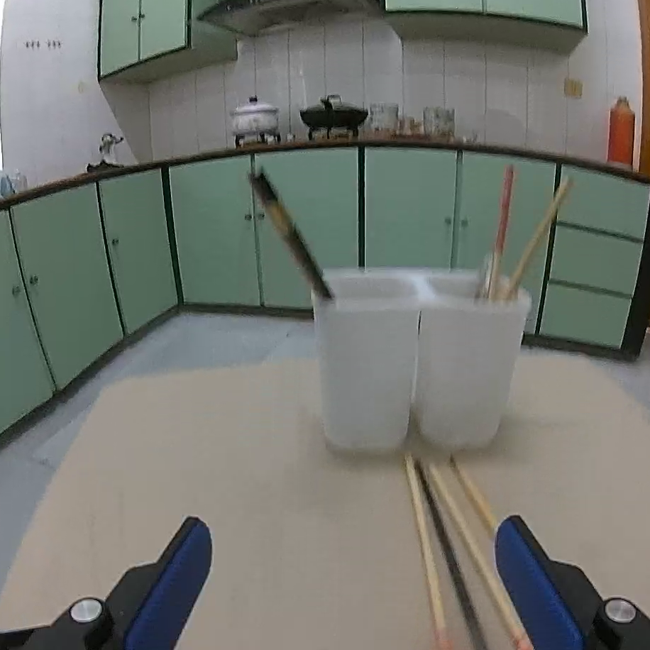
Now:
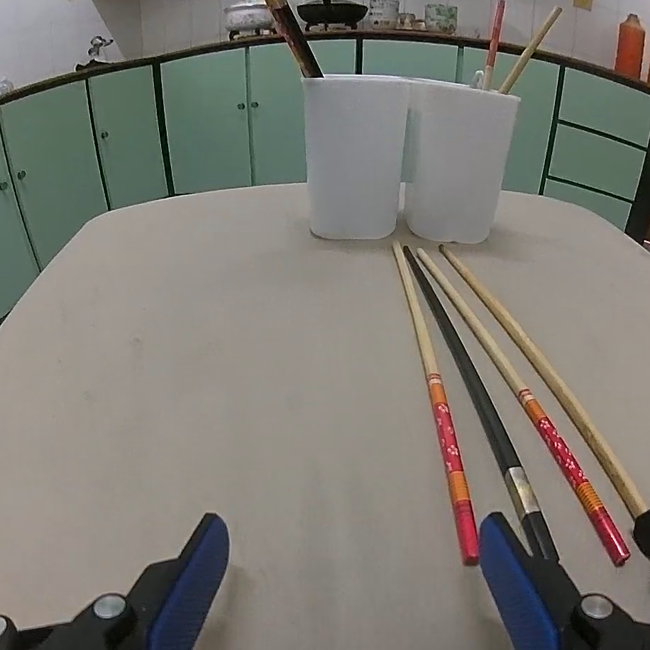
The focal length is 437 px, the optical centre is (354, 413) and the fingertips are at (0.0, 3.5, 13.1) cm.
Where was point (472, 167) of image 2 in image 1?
[481, 379]
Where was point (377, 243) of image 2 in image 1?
[390, 456]
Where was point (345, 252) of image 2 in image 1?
[359, 473]
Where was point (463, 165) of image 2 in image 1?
[472, 378]
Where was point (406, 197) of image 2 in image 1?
[417, 391]
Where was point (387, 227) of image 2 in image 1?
[400, 433]
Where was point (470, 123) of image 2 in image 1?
[479, 338]
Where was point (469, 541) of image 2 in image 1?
out of view
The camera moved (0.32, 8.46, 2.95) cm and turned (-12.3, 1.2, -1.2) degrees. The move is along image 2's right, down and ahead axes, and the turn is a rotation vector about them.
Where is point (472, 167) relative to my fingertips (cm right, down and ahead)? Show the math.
Same point in image 1: (481, 379)
Lens distortion: too large to triangulate
Estimated depth ≈ 26.2 cm
Right of the camera ≈ 8.2 cm
Down from the camera ≈ -17.1 cm
Offset = (right, down, depth) − fingertips = (8.2, -17.1, 26.2) − (0.0, 3.5, 13.1) = (8.2, -20.6, 13.1) cm
Between the fingers? no
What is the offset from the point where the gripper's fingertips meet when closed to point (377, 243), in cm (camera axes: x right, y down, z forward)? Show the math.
Same point in image 1: (390, 456)
Lens distortion: too large to triangulate
Estimated depth ≈ 29.9 cm
Right of the camera ≈ 1.7 cm
Down from the camera ≈ -12.3 cm
Offset = (right, down, depth) − fingertips = (1.7, -12.3, 29.9) − (0.0, 3.5, 13.1) = (1.7, -15.8, 16.8) cm
Between the fingers? no
